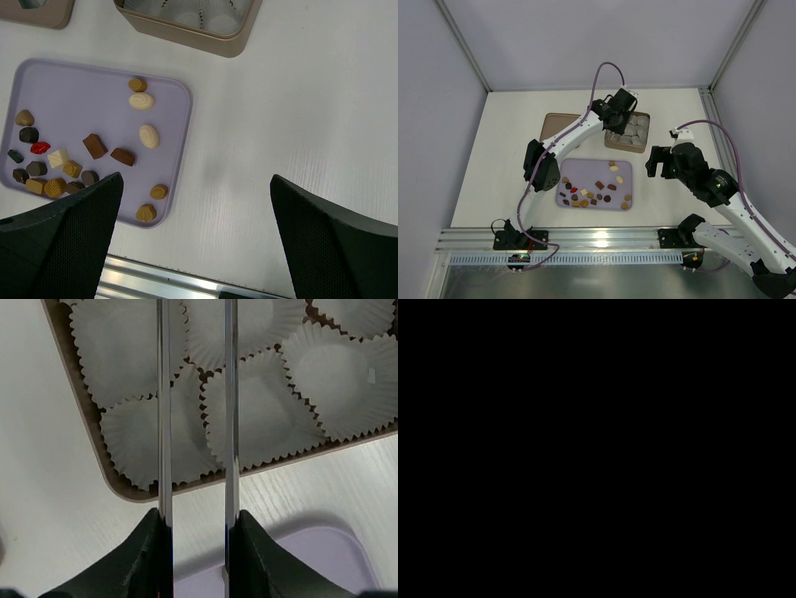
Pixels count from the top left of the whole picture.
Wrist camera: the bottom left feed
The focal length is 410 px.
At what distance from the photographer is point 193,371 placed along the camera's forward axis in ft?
0.809

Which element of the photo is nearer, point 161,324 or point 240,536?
point 240,536

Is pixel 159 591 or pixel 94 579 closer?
pixel 94 579

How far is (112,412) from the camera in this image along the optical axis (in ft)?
0.809

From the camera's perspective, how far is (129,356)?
0.255 m

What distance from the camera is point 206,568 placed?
0.291 meters

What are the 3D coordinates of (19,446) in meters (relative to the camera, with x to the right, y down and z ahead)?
(-0.124, -0.001, 0.285)

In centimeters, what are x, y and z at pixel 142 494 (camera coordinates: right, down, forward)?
(-3.2, 2.6, 23.4)

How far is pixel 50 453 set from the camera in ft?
0.934

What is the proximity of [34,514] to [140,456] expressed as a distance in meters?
0.100

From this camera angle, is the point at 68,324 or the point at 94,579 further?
the point at 68,324

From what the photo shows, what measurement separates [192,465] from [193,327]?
84mm

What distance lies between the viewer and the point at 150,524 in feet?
0.411

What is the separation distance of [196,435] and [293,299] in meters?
0.100

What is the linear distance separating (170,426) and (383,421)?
0.424ft

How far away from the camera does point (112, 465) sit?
0.236m

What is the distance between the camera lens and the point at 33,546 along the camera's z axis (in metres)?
0.297
